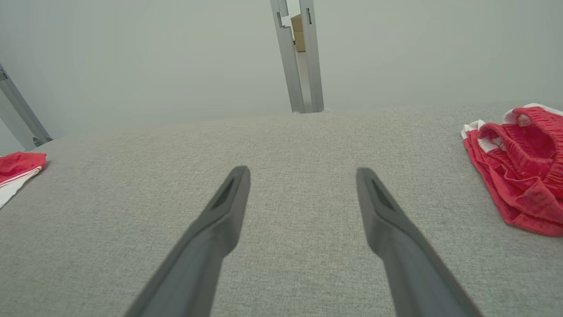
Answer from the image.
The camera is separated from pixel (431, 137) by 32.0 cm.
Measured point to point, pixel (118, 101) and pixel (419, 285) are 102.1 cm apart.
Pixel (340, 44) and pixel (125, 34) sit about 59.8 cm from each other.
As the crow flies, pixel (118, 97) to pixel (431, 137) is 92.0 cm.
Measured from the camera, pixel (125, 34) is 74.8 cm away.
The depth of pixel (340, 44) is 64.8 cm.
In this photo, of pixel (118, 97) and pixel (419, 285), the one closer to the camera is pixel (419, 285).
In this image, the depth of pixel (225, 210) is roughly 8.4 cm.
